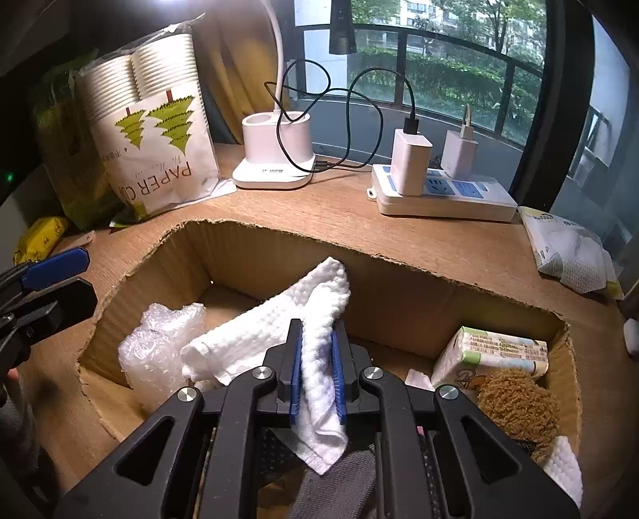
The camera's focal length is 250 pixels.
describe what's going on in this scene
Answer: a black gripper is holding a white textured cloth over an open cardboard box on a wooden table. the box also has some crumpled clear plastic, a fuzzy brown item and a small printed package in it. behind it are a bag of paper cups, a white lamp base and a power strip, with greenery outside the window.
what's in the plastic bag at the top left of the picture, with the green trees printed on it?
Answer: white paper cups
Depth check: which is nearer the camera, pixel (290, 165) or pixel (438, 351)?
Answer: pixel (438, 351)
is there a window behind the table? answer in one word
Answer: yes
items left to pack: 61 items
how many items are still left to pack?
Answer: 61 items
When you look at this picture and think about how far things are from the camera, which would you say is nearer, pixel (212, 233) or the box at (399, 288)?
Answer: box at (399, 288)
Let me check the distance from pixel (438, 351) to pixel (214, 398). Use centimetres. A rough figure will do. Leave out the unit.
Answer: 13
